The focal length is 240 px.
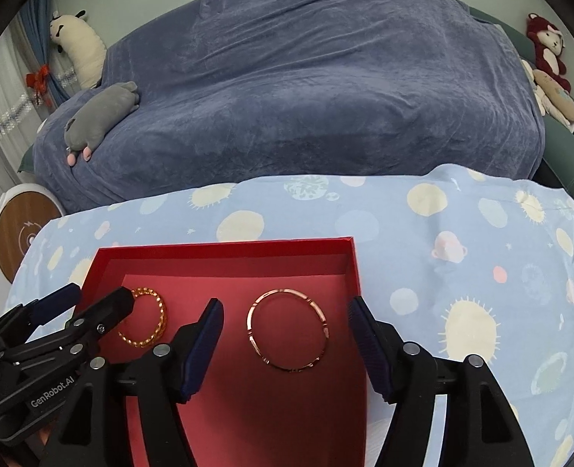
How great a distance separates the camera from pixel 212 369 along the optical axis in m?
0.153

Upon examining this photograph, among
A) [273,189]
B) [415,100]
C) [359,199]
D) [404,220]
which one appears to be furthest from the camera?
[415,100]

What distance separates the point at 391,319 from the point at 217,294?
0.470ft

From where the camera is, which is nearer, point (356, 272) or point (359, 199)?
point (356, 272)

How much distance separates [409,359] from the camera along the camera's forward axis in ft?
0.217

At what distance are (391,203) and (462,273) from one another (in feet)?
0.334

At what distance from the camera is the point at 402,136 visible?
580 millimetres

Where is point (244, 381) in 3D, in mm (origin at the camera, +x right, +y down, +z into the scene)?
(-31, 106, 145)

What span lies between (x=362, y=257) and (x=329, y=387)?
11.0cm

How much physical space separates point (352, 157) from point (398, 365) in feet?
2.133

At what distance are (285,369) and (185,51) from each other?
1257mm

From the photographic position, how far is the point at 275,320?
17.2 centimetres

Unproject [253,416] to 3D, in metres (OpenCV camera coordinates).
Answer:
(-0.023, 0.126, 0.127)

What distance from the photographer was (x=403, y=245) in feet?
0.648

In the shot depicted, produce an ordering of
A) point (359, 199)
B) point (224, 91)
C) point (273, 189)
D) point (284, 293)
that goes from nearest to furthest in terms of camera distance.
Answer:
point (284, 293) < point (359, 199) < point (273, 189) < point (224, 91)

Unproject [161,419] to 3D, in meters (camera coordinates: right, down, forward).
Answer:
(-0.033, 0.049, 0.042)

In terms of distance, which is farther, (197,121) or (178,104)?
(178,104)

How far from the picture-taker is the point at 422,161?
618 mm

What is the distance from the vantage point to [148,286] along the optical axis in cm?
20.6

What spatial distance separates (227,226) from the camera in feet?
0.801

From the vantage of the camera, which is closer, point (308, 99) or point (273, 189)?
point (273, 189)

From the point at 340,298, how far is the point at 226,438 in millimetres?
139

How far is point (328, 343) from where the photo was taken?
155mm
